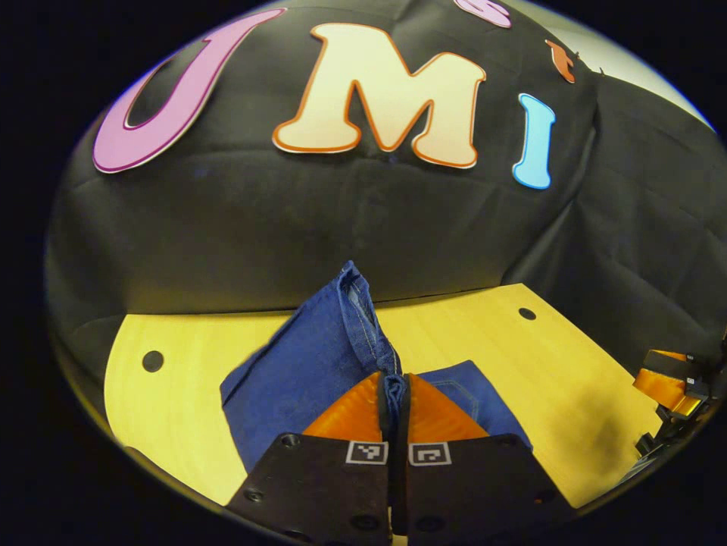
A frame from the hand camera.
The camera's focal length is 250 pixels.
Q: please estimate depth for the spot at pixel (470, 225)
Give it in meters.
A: About 0.436 meters.
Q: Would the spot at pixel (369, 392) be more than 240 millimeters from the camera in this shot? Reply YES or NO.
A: NO.
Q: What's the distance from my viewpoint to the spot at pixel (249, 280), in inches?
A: About 14.3 inches.
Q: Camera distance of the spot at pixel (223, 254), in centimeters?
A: About 31.8 centimeters.
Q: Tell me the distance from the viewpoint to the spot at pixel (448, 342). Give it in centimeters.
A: About 40.5 centimeters.
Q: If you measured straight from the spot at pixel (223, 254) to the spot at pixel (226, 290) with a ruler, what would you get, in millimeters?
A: About 79 millimeters.
